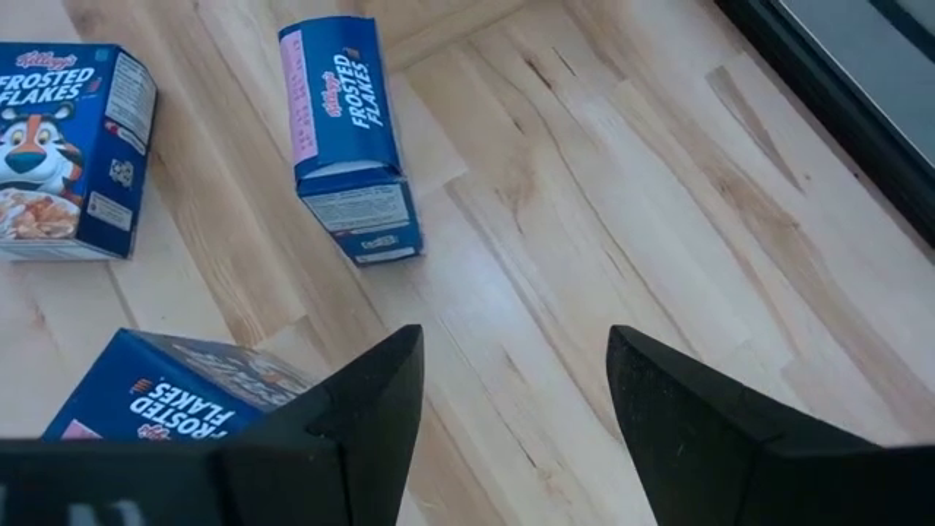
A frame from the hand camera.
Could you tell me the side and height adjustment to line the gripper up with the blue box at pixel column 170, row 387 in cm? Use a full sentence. Centering the claw on the blue box at pixel column 170, row 387 means moving it 10.9 cm left and 3.4 cm down.
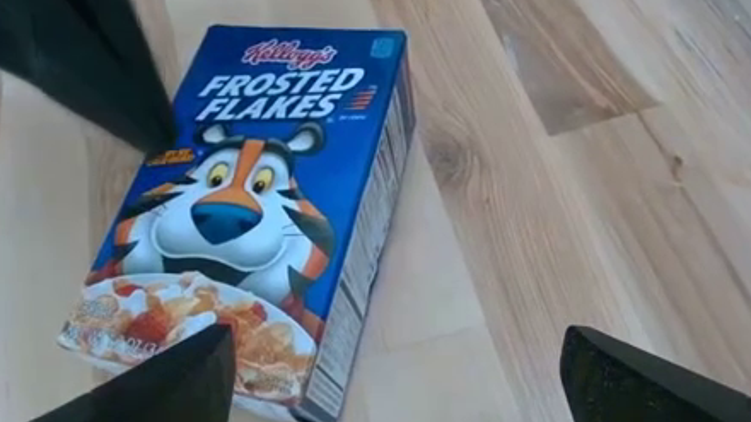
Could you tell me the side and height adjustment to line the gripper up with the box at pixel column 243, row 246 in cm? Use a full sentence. Centering the claw on the box at pixel column 243, row 246 means moving it 3.9 cm left and 0.7 cm up.
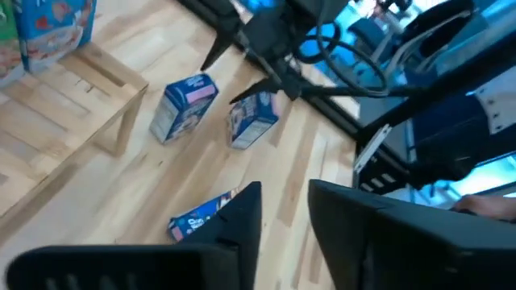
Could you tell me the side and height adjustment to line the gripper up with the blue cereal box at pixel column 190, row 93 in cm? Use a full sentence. Centering the claw on the blue cereal box at pixel column 190, row 93 means moving it 11.0 cm left and 0.1 cm up.
